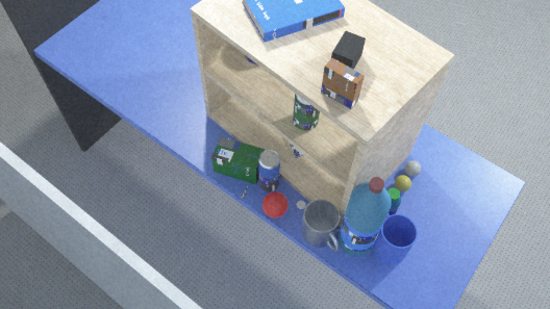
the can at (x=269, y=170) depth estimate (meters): 1.34
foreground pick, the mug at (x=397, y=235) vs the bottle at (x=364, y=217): bottle
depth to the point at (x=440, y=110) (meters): 2.33
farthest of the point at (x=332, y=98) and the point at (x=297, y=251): point at (x=297, y=251)
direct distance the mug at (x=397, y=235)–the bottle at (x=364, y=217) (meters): 0.26
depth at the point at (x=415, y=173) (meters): 1.45
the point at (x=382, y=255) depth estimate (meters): 1.33
